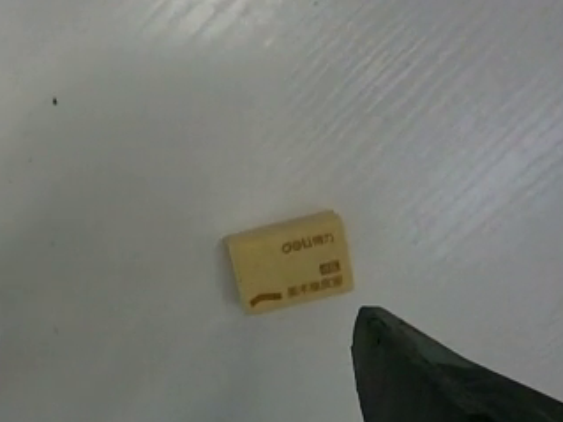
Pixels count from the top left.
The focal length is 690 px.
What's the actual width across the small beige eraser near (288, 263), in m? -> I'd put it at 0.032 metres.
